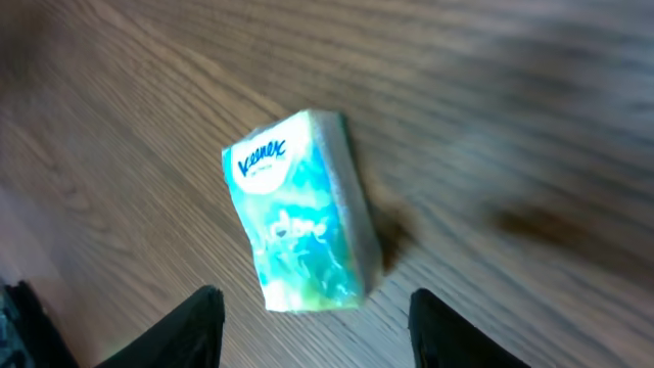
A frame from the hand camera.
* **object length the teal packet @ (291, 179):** 0.075 m
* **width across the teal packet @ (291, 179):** 0.052 m
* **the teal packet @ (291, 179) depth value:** 0.124 m
